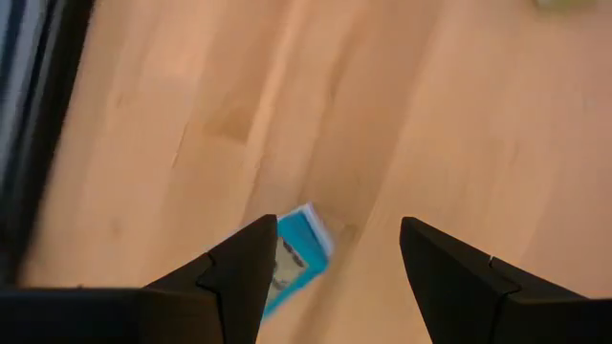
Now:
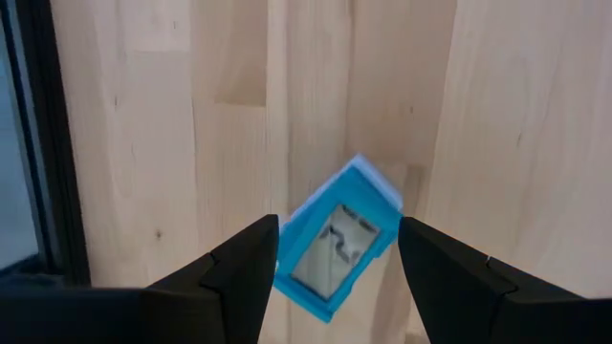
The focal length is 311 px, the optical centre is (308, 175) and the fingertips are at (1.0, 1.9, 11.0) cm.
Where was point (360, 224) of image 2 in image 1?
[293, 259]
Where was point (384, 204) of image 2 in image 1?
[318, 248]
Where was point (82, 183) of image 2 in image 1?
[59, 164]
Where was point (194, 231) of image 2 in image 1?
[151, 234]
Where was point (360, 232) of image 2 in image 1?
[292, 265]
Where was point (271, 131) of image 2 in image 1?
[243, 165]
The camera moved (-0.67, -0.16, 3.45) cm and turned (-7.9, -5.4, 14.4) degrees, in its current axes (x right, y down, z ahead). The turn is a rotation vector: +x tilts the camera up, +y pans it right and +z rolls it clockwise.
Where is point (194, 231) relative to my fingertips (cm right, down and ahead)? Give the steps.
Match in image 1: (151, 234)
Lens distortion: small
With the camera's turn undone = (151, 234) rotated by (7.9, 5.4, -14.4) degrees = (202, 221)
Shift in y = 221 - 231 = -10 px
Pixels from centre = 221 - 175 = 46 px
Depth = (focal length * move down - pixels from centre * move ahead) / shift = (311 * (-0.16) - 46 * 3.45) / (-10) = (-49.76 - 158.7) / (-10) = -208.46 / (-10) = 20.8 cm
Right of the camera = (x - centre x) * depth / focal length = (194 - 308) * 20.8 / 311 = -7.6 cm
Down from the camera = (y - centre y) * depth / focal length = (231 - 175) * 20.8 / 311 = 3.7 cm
Offset = (right, down, depth) - fingertips = (-7.6, 3.7, 20.8) - (1.0, 1.9, 11.0) = (-8.6, 1.8, 9.8) cm
Would closing now pinch that exact spot? no
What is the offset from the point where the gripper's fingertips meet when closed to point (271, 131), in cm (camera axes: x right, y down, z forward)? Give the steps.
Match in image 1: (243, 165)
Lens distortion: small
With the camera's turn undone = (243, 165) rotated by (7.9, 5.4, -14.4) degrees = (267, 135)
Shift in x = 267 - 271 = -4 px, too small to triangulate
Estimated depth: about 17.9 cm
Right of the camera = (x - centre x) * depth / focal length = (271 - 308) * 17.9 / 311 = -2.1 cm
Down from the camera = (y - centre y) * depth / focal length = (131 - 175) * 17.9 / 311 = -2.5 cm
Offset = (right, down, depth) - fingertips = (-2.1, -2.5, 17.9) - (1.0, 1.9, 11.0) = (-3.1, -4.4, 6.9) cm
Would closing now pinch that exact spot? no
